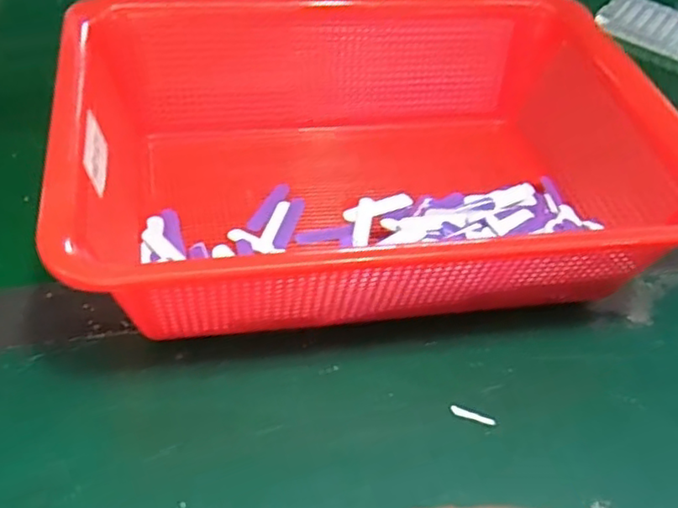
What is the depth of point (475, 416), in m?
0.352
